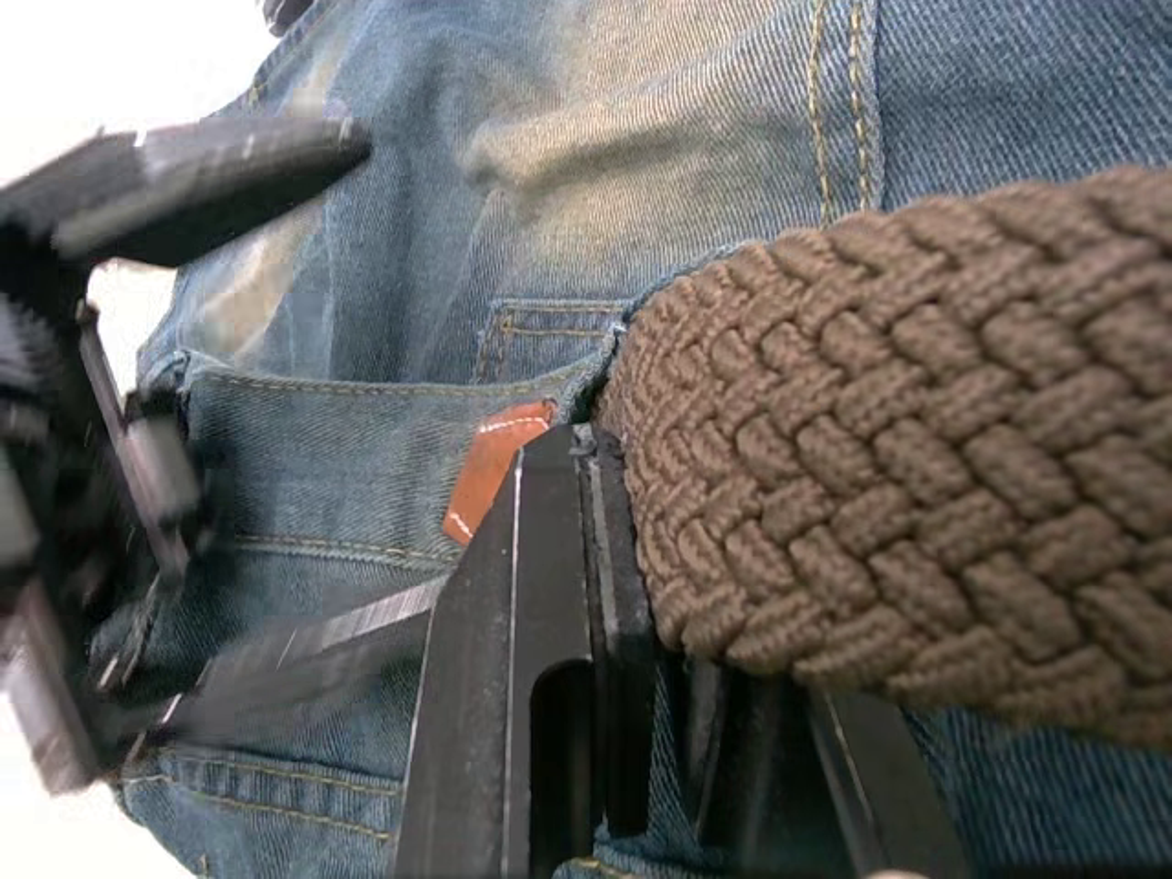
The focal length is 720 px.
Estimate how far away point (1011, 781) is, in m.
0.090
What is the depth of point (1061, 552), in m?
0.051
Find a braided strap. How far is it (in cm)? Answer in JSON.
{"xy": [892, 425], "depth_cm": 5.5}
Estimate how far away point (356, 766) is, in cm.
12.5
